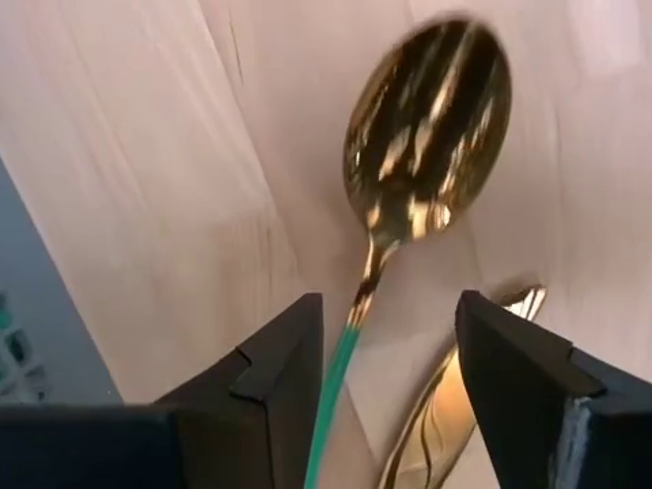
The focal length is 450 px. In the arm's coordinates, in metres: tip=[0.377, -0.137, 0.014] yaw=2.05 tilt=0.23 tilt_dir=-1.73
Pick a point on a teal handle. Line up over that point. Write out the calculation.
Teal handle: pixel (344, 355)
Spot straight below the gripper: (393, 294)
Error right in the picture ≈ -0.013 m
Error up in the picture ≈ -0.019 m
Picture right, in the arm's axes = (cos(yaw), sin(yaw)) = (cos(2.05), sin(2.05)) = (-0.461, 0.887)
Picture up, in the arm's axes = (-sin(yaw), cos(yaw)) = (-0.887, -0.461)
Move = error right × picture right + error up × picture up = -0.013 × (-0.461, 0.887) + (-0.019) × (-0.887, -0.461) = (0.023, -0.003) m
Goal = tip + move = (0.377, -0.137) + (0.023, -0.003) = (0.400, -0.140) m
Distance to move = √(0.023² + (-0.003)²) = 0.023 m
Lined up before moving (within 0.02 m)? 0.023 ≥ 0.02, so no
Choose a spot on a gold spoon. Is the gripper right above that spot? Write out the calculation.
Gold spoon: pixel (431, 116)
Spot straight below the gripper: (393, 294)
Error right in the picture ≈ 0.009 m
Error up in the picture ≈ 0.047 m
Picture right, in the arm's axes = (cos(yaw), sin(yaw)) = (cos(2.05), sin(2.05)) = (-0.461, 0.887)
Picture up, in the arm's axes = (-sin(yaw), cos(yaw)) = (-0.887, -0.461)
Move = error right × picture right + error up × picture up = 0.009 × (-0.461, 0.887) + 0.047 × (-0.887, -0.461) = (-0.046, -0.014) m
Goal = tip + move = (0.377, -0.137) + (-0.046, -0.014) = (0.331, -0.151) m
Distance to move = √((-0.046)² + (-0.014)²) = 0.048 m
Lined up (within 0.02 m)? 0.048 ≥ 0.02, so no
